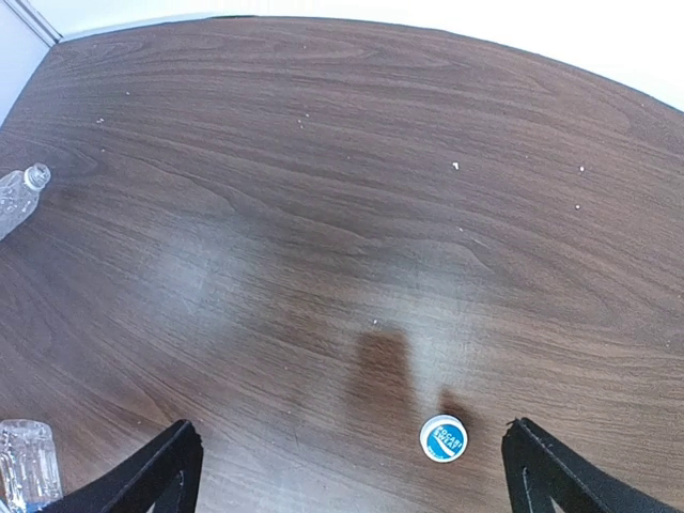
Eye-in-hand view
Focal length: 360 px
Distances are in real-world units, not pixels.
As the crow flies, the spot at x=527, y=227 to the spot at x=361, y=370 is 16 cm.
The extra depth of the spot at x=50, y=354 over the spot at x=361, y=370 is 4 cm.
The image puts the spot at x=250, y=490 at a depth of 22 cm.
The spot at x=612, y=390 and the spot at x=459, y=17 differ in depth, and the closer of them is the spot at x=612, y=390.
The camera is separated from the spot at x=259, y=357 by 25 cm.
